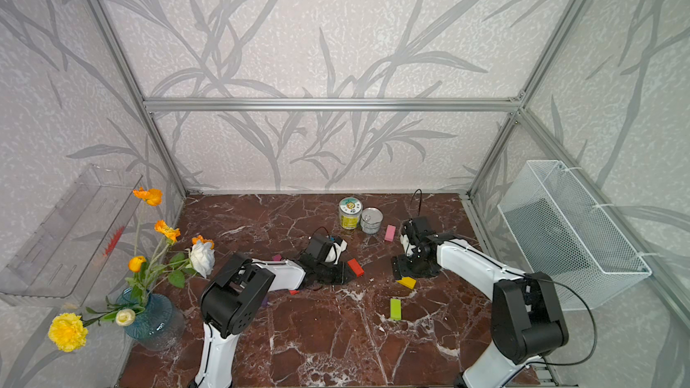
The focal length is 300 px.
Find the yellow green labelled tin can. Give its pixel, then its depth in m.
(349, 207), 1.072 m
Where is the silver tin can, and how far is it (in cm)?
(371, 217), 107.7 cm
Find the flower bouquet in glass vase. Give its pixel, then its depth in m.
(149, 321), 0.789 m
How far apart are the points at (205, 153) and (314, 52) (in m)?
0.536
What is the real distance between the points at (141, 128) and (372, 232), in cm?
85.4
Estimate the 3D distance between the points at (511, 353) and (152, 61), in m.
1.097
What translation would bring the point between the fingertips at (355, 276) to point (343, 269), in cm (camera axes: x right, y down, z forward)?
-4.5, -3.6, -9.2
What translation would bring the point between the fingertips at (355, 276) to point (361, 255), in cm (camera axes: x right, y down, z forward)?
3.2, -5.5, 9.1
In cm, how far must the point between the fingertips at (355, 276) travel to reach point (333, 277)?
11.5
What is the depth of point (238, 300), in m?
0.535
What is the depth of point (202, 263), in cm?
71.0
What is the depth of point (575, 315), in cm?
79.2
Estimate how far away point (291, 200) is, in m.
1.211
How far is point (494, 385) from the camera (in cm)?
58.8
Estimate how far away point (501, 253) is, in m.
1.099
